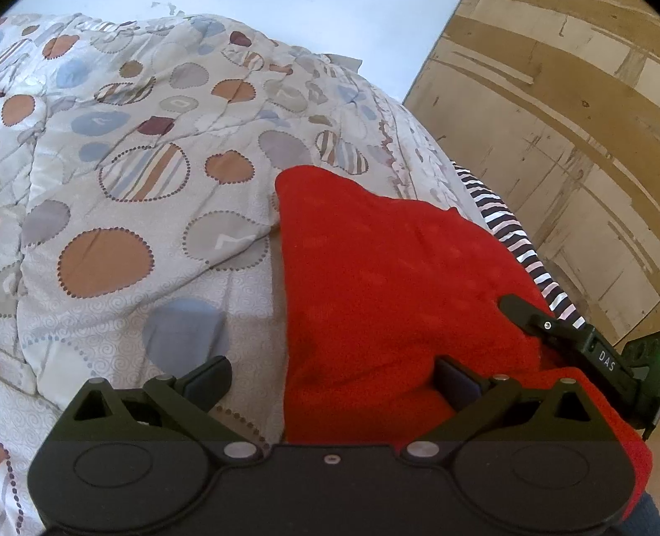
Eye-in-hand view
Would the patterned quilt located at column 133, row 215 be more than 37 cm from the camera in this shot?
No

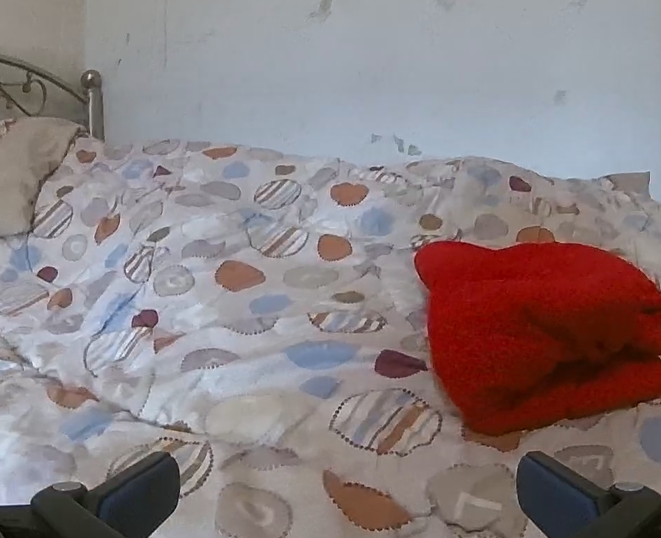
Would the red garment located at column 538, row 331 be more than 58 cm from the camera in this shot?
No

